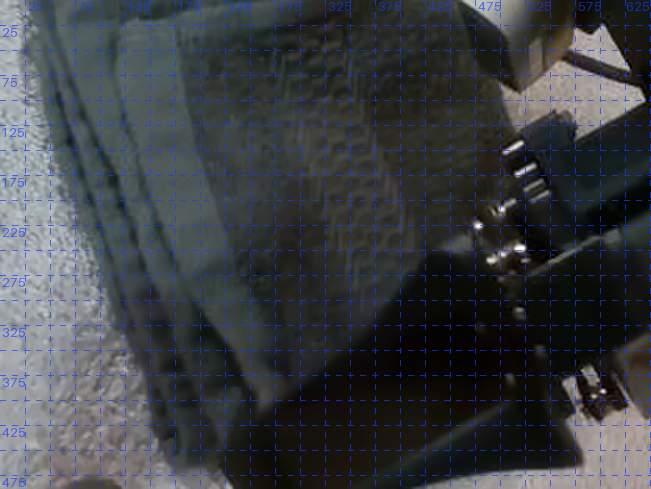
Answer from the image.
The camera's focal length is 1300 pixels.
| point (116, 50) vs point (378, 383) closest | Point (378, 383) |
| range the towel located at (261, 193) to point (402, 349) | 11.6 cm |
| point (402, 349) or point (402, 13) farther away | Point (402, 13) |
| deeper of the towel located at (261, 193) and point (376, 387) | The towel located at (261, 193) |
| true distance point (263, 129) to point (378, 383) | 13.1 cm |
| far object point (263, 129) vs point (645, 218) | Point (263, 129) |
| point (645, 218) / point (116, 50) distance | 16.6 cm |
